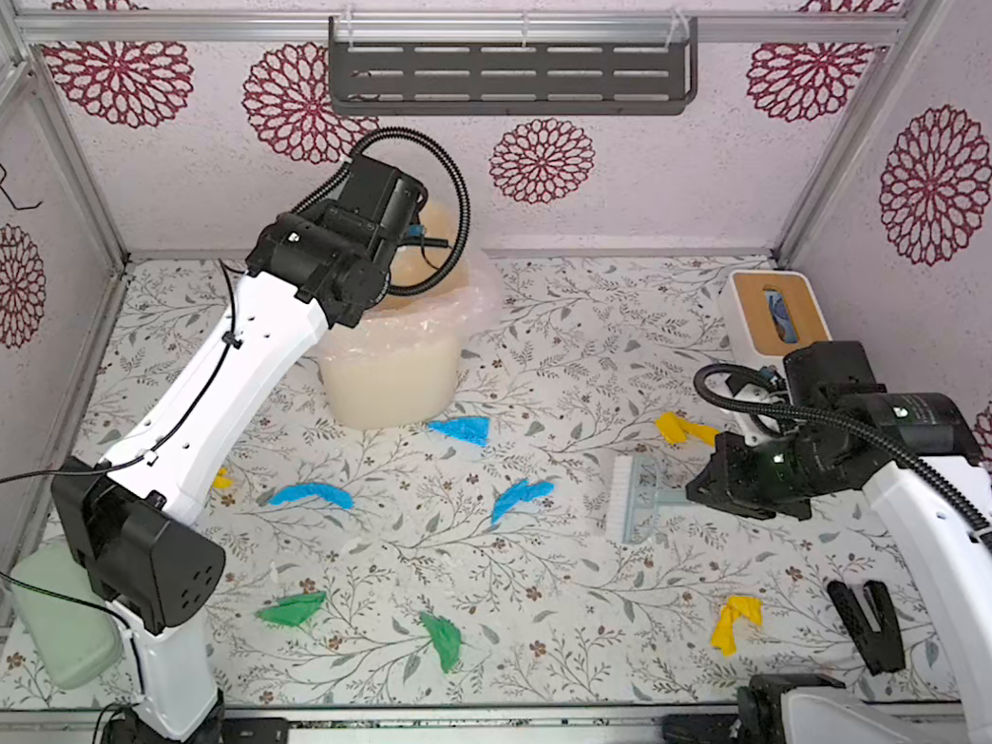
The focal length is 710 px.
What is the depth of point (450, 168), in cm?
60.8
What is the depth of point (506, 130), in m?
1.10
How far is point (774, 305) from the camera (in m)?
1.12
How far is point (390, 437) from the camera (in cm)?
101.1
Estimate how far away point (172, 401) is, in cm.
48.5
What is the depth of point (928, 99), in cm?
93.8
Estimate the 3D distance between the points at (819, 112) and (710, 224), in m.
0.25
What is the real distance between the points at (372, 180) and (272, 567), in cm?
54.4
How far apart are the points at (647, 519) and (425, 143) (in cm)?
60.8
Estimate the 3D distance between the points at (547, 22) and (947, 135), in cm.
53.4
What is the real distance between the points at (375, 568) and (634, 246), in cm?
74.5
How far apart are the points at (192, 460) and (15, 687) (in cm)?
56.2
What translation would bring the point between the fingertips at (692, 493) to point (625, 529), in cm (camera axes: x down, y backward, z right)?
6.1, -7.6, -4.9
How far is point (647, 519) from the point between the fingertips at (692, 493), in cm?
19.5
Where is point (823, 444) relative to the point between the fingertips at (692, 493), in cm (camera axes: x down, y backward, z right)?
-8.8, 20.3, 2.5
